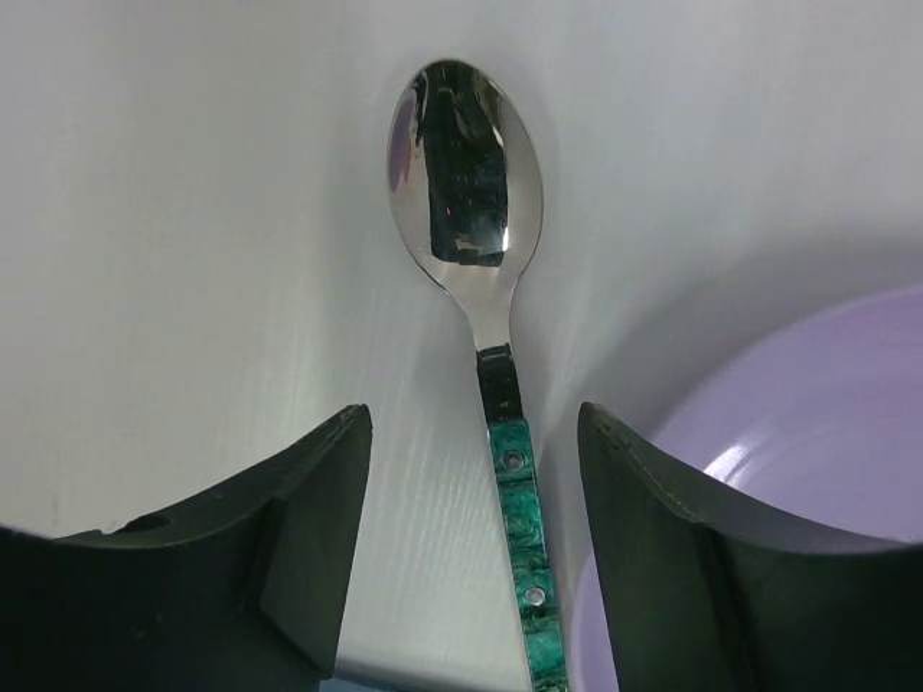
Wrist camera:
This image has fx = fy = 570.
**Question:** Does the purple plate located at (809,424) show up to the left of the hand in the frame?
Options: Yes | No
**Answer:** No

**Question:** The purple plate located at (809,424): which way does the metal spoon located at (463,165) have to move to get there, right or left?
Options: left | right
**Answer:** right

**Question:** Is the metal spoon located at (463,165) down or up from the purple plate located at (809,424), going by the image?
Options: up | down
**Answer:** up

